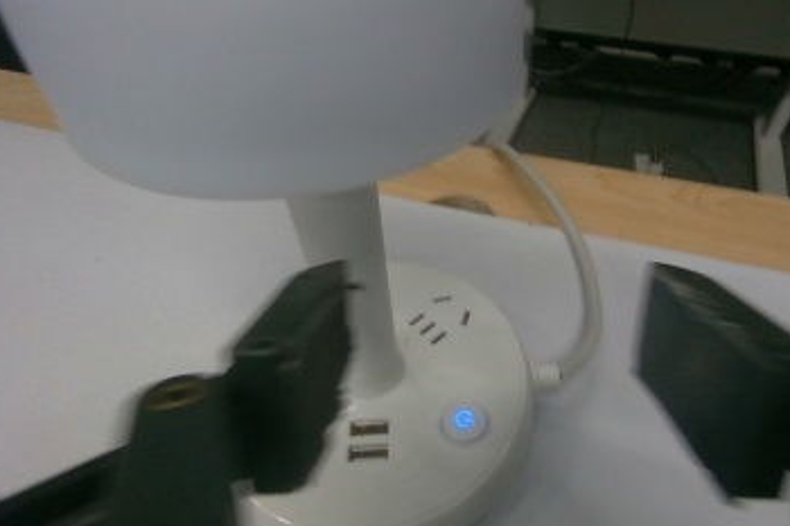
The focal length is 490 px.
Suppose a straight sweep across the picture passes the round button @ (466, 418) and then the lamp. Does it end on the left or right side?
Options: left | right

left

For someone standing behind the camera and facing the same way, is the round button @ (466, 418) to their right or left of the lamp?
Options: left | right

right

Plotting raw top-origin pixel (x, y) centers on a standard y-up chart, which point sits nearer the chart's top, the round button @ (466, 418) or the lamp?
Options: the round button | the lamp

the round button

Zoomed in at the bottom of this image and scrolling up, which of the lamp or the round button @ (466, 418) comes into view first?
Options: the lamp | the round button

the round button

